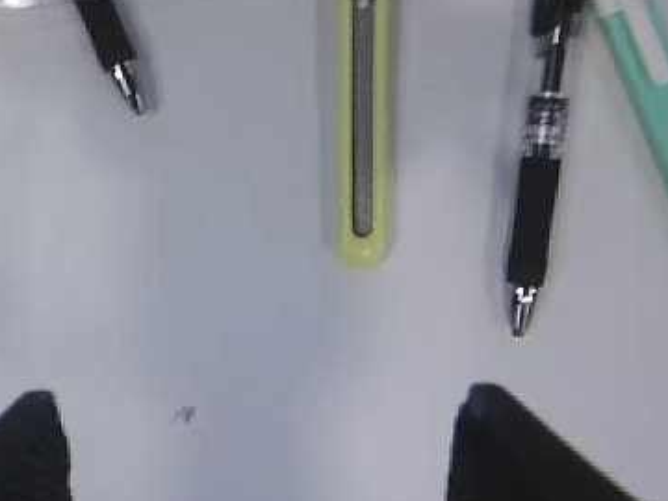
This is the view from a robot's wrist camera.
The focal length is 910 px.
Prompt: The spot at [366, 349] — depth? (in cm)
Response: Approx. 28.9cm

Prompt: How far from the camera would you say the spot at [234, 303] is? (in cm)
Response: Approx. 28.9cm

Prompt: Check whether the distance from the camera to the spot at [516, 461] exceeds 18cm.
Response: No

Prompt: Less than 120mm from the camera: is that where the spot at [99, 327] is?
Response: No

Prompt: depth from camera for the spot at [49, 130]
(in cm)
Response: Approx. 28.5cm

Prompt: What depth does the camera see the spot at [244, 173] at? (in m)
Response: Approx. 0.285m

